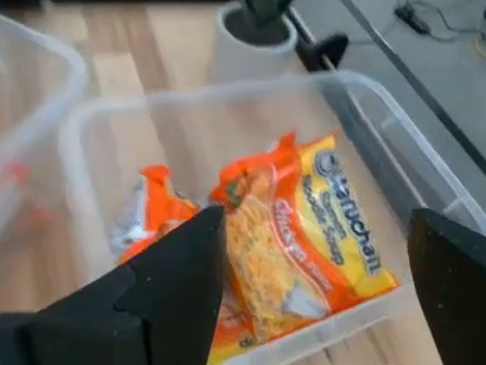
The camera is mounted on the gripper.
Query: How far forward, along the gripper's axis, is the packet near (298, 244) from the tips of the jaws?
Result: Close to 18.1 cm.
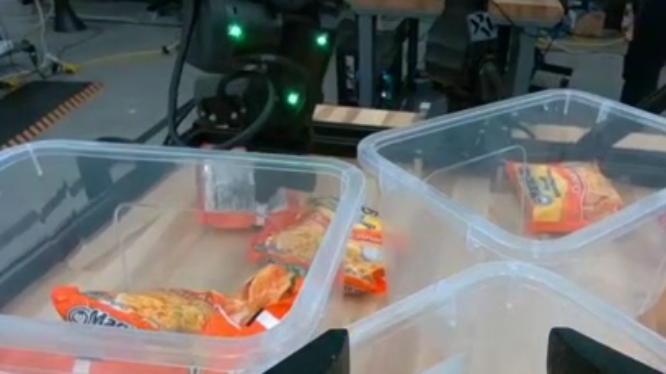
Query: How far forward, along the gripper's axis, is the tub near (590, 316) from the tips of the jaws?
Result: Close to 13.7 cm.
